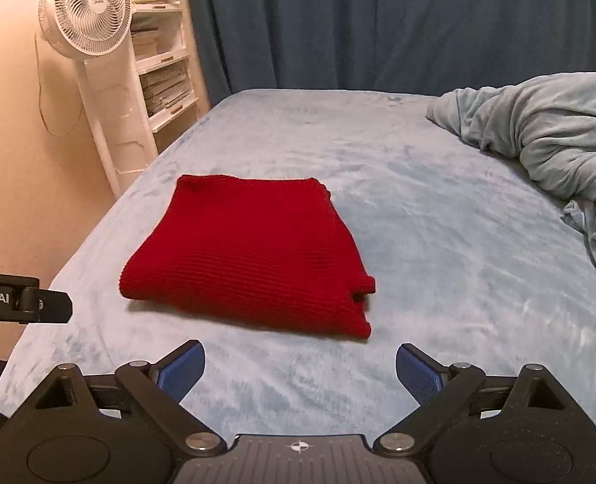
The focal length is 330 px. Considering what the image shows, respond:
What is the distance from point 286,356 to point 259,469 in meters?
0.329

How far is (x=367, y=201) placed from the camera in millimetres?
620

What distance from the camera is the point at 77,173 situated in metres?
0.993

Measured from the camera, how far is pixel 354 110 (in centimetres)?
111.2

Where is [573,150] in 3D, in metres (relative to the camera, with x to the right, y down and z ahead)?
(0.589, -0.221, 0.497)

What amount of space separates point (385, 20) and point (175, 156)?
1.051m

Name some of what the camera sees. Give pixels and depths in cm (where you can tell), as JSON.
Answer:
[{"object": "crumpled grey-blue blanket", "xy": [568, 127], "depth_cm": 49.7}, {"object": "white standing fan", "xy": [96, 17]}]

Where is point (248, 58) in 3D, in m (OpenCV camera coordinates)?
(-0.229, -0.843, 1.310)

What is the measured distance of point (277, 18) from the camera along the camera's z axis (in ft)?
3.918

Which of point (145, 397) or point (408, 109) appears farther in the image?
point (408, 109)

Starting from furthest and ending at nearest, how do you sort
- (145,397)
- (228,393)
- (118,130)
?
(118,130), (228,393), (145,397)

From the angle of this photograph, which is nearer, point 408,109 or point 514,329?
point 514,329

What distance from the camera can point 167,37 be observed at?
3.847 feet

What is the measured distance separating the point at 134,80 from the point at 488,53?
1437 millimetres

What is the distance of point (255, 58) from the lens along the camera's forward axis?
1.310 m

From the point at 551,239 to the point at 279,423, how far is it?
587mm

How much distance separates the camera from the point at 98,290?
449 millimetres

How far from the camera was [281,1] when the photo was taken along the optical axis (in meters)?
1.138
